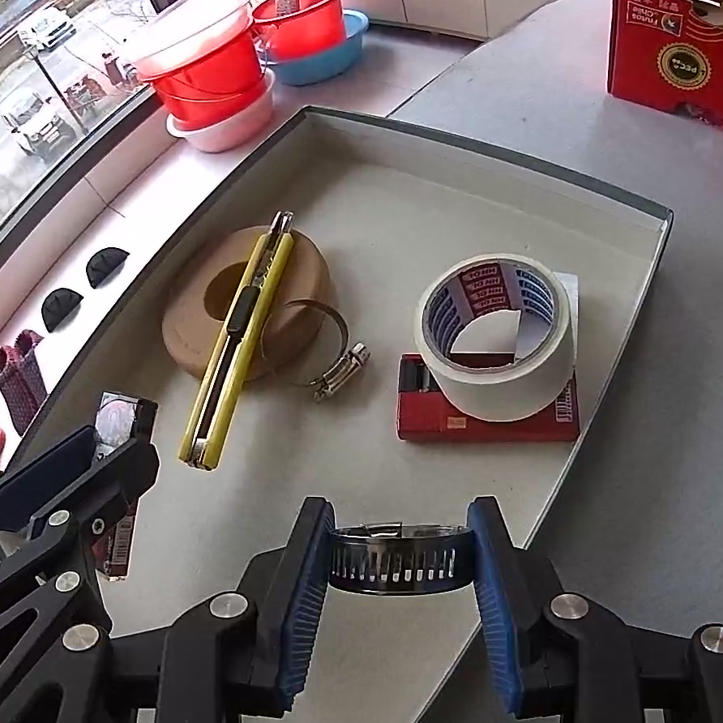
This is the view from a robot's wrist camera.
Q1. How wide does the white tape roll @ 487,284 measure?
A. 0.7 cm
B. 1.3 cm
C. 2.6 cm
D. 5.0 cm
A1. D

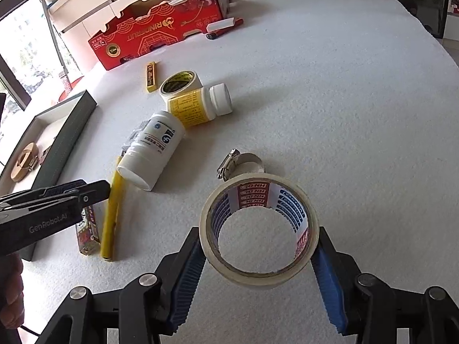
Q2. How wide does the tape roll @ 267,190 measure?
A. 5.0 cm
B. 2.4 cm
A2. A

